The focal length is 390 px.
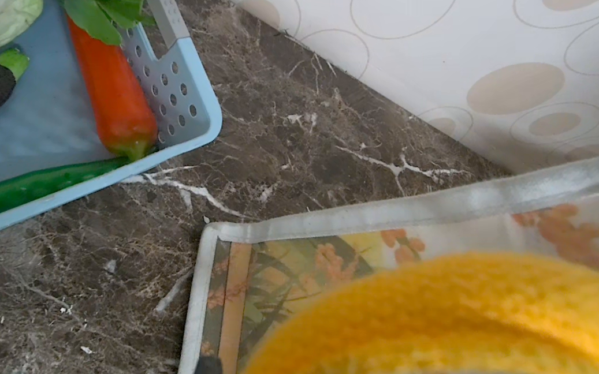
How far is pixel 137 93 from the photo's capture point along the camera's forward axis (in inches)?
9.76

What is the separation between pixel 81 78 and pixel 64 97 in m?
0.018

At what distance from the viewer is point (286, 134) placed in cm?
39.4

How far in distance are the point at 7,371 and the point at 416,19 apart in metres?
0.468

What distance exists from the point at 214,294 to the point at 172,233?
5.3 centimetres

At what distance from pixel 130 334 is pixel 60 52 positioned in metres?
0.193

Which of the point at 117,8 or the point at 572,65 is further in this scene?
the point at 572,65

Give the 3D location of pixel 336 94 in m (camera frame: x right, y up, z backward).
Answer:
(0.040, 0.103, -0.464)

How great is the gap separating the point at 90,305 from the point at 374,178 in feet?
1.085

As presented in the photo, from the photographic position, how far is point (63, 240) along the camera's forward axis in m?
0.236

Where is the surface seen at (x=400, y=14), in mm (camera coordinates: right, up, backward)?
(106, 179, -438)

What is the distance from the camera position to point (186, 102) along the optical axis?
245 millimetres

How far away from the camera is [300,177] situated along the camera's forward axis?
1.291ft

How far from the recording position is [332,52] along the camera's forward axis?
0.483 m

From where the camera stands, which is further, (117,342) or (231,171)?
(231,171)

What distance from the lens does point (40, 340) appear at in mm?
217

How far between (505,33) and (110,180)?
17.78 inches

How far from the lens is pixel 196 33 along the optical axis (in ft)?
1.139

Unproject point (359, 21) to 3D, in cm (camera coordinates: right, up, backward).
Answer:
(6.4, 17.6, -44.5)

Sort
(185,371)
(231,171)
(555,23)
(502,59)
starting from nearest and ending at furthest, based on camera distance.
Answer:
(185,371)
(231,171)
(555,23)
(502,59)

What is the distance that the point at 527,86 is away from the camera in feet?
1.794

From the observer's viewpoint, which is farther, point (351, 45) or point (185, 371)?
point (351, 45)

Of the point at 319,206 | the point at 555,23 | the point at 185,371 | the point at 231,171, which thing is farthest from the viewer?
the point at 555,23
